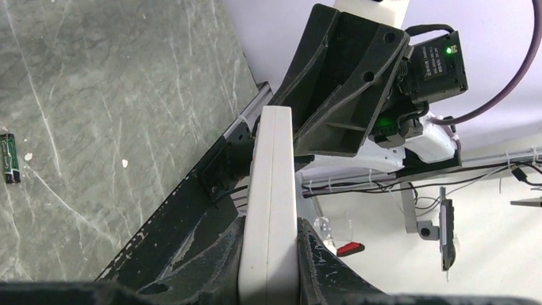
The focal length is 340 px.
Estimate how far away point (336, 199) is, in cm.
113.4
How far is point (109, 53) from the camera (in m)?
0.410
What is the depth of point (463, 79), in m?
0.309
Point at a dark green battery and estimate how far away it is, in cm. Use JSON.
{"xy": [8, 141], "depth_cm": 29.1}
